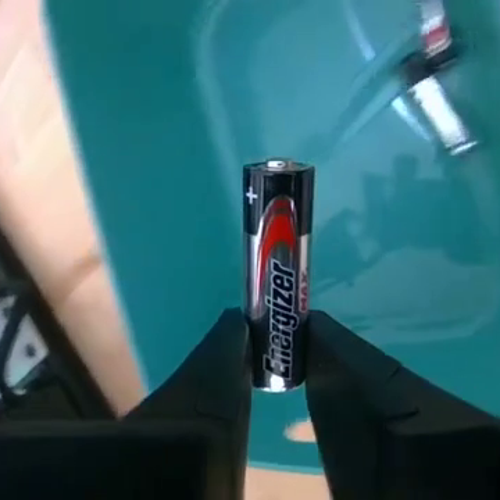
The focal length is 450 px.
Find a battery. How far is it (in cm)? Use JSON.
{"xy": [277, 179], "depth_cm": 8.7}
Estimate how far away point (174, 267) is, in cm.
20.0
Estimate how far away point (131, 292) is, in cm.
18.4
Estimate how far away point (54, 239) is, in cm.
30.8
